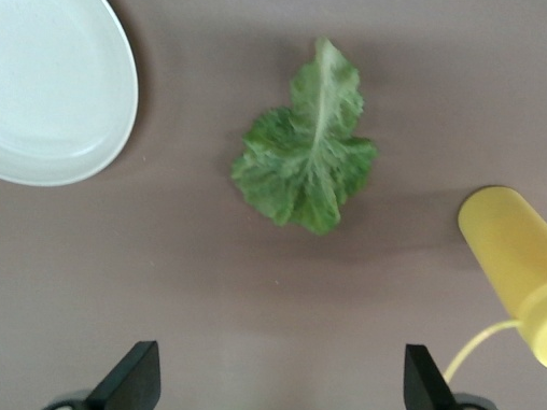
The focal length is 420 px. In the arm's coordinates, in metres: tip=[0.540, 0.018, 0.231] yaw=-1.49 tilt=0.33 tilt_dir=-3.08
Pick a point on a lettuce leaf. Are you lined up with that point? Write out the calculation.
Lettuce leaf: pixel (307, 149)
Going straight down, the gripper lands at: (299, 161)
Gap right in the picture ≈ 0.007 m
Gap up in the picture ≈ 0.009 m
Picture right, in the arm's axes = (cos(yaw), sin(yaw)) = (cos(-1.49), sin(-1.49)) = (0.081, -0.997)
Picture up, in the arm's axes = (-sin(yaw), cos(yaw)) = (0.997, 0.081)
Move = gap right × picture right + gap up × picture up = 0.007 × (0.081, -0.997) + 0.009 × (0.997, 0.081) = (0.010, -0.006) m
New position = tip + move = (0.540, 0.018) + (0.010, -0.006) = (0.550, 0.012) m
Distance to move = √(0.010² + (-0.006)²) = 0.012 m
Lined up (within 0.02 m)? 0.012 < 0.02, so yes
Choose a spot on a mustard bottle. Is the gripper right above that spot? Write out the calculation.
Mustard bottle: pixel (543, 277)
Going straight down, the gripper lands at: (299, 161)
Gap right in the picture ≈ 0.166 m
Gap up in the picture ≈ -0.044 m
Picture right, in the arm's axes = (cos(yaw), sin(yaw)) = (cos(-1.49), sin(-1.49)) = (0.081, -0.997)
Picture up, in the arm's axes = (-sin(yaw), cos(yaw)) = (0.997, 0.081)
Move = gap right × picture right + gap up × picture up = 0.166 × (0.081, -0.997) + (-0.044) × (0.997, 0.081) = (-0.030, -0.169) m
New position = tip + move = (0.540, 0.018) + (-0.030, -0.169) = (0.510, -0.151) m
Distance to move = √((-0.030)² + (-0.169)²) = 0.172 m
Lined up (within 0.02 m)? 0.172 ≥ 0.02, so no
